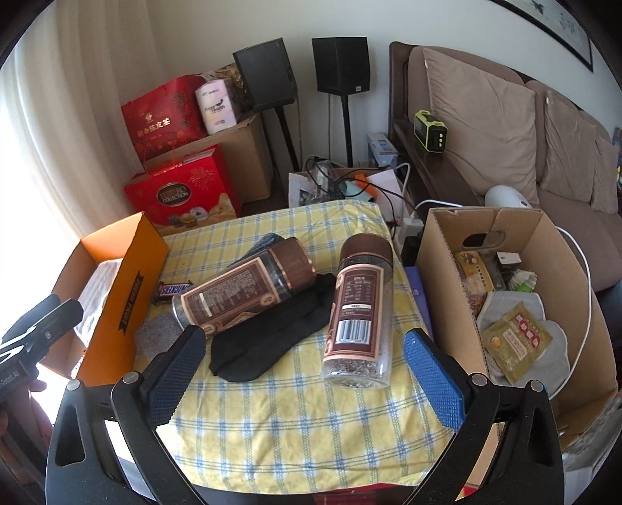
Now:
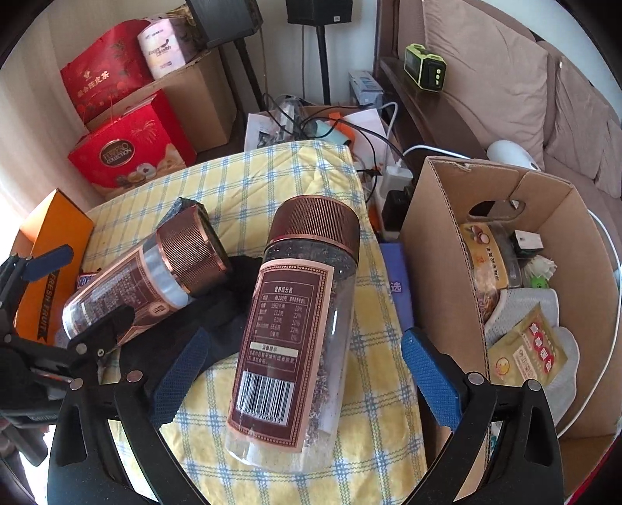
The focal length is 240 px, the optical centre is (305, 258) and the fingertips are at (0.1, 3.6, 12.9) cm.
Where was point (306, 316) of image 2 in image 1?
[373, 290]
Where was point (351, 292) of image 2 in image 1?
[391, 288]
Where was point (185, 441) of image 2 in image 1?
[272, 402]
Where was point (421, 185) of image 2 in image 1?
[427, 229]
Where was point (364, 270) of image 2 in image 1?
[395, 280]
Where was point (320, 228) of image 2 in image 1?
[374, 249]
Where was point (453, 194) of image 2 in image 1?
[448, 232]
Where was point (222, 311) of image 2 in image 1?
[308, 305]
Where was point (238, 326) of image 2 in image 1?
[318, 314]
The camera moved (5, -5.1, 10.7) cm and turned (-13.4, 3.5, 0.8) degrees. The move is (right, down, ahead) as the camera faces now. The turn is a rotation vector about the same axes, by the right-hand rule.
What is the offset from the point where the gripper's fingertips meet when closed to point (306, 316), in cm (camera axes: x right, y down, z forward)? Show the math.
Match in image 1: (373, 290)
Lens distortion: small
Corrected for the turn = (373, 290) rotated by (13.4, -3.5, -0.8) degrees = (357, 233)
Disparity in y = 233 − 316 = -83 px
Pixels from centre = 233 − 258 = -25 px
Depth = (focal length × move down − pixels from centre × move ahead) / disparity = (240 × (-5.1) − (-25) × 10.7) / (-83) = (-1224 − (-267.5)) / (-83) = -956.5 / (-83) = 11.5 cm
Right of the camera = (x − centre x) × depth / focal length = (306 − 305) × 11.5 / 240 = 0.0 cm
Down from the camera = (y − centre y) × depth / focal length = (316 − 258) × 11.5 / 240 = 2.8 cm
Offset = (right, down, depth) − fingertips = (0.0, 2.8, 11.5) − (0.1, 3.6, 12.9) = (-0.1, -0.8, -1.4) cm
Between the fingers? maybe
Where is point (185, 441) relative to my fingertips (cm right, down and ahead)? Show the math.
Match in image 1: (272, 402)
Lens distortion: too large to triangulate
Depth by eye ≈ 13.2 cm
Right of the camera ≈ -9.7 cm
Down from the camera ≈ 14.9 cm
Offset = (right, down, depth) − fingertips = (-9.7, 14.9, 13.2) − (0.1, 3.6, 12.9) = (-9.8, 11.3, 0.3) cm
Between the fingers? no
